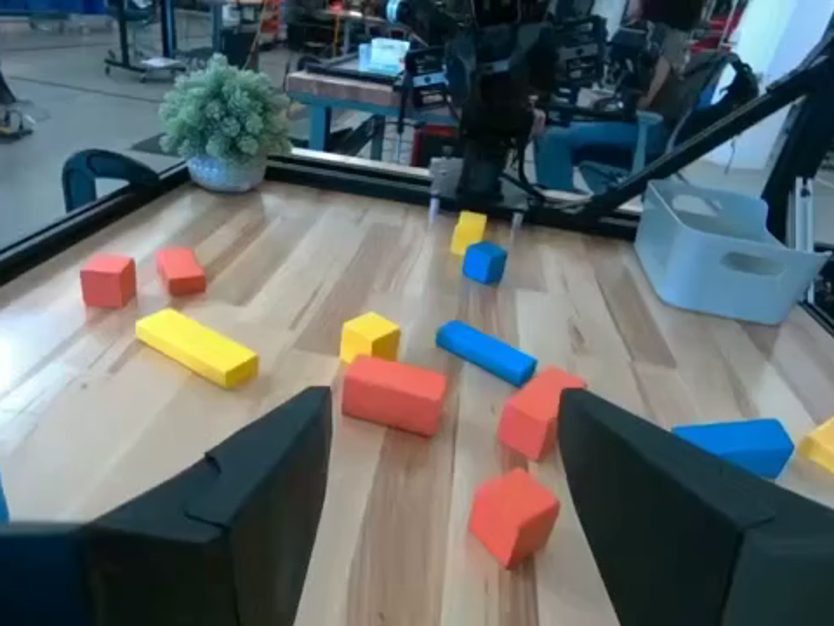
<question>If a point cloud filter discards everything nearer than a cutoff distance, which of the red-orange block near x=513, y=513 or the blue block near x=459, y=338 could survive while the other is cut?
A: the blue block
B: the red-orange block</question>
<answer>A: the blue block</answer>
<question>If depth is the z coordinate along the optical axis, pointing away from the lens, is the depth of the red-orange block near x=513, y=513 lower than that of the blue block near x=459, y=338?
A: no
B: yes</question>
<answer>B: yes</answer>
